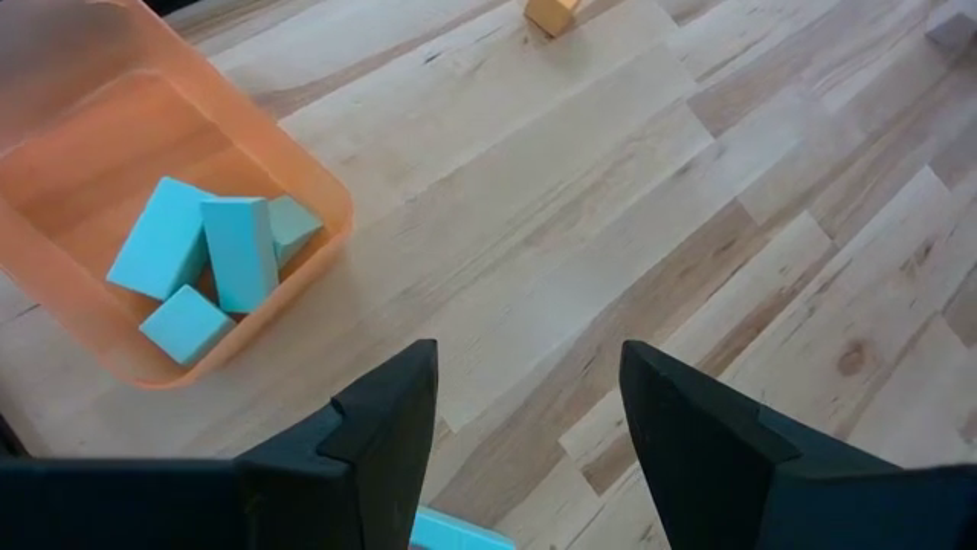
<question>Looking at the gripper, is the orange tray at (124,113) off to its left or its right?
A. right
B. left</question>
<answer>B</answer>
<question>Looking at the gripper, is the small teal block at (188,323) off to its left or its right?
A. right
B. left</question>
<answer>B</answer>
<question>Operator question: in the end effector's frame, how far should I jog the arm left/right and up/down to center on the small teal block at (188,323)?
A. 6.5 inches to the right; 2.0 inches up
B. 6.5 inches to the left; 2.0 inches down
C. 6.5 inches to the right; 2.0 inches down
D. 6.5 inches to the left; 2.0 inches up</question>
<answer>B</answer>
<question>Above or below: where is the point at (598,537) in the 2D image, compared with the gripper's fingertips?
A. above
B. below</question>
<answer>B</answer>
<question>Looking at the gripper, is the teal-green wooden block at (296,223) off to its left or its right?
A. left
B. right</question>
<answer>A</answer>
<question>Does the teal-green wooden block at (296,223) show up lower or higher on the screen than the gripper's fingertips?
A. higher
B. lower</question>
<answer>A</answer>
